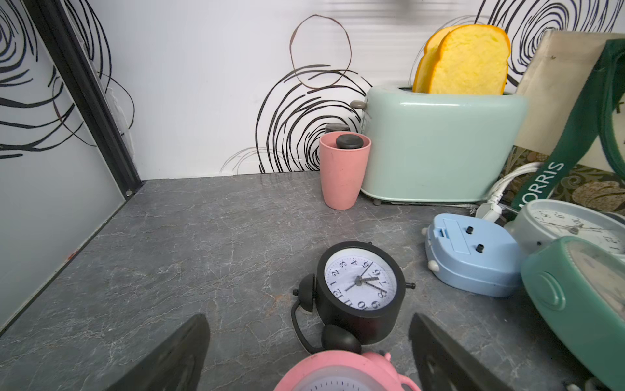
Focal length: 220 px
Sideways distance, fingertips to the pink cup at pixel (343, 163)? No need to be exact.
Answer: Something like 5 centimeters to the right.
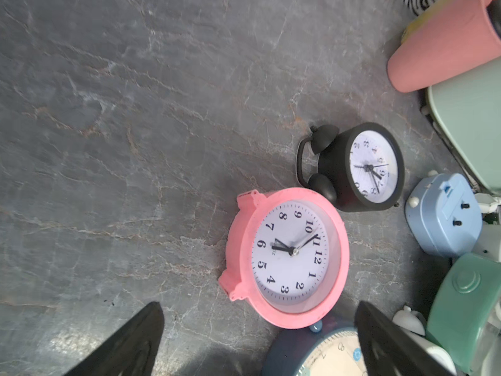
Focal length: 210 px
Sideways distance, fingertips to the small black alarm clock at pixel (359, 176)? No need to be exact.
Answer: Something like 10 centimeters to the right.
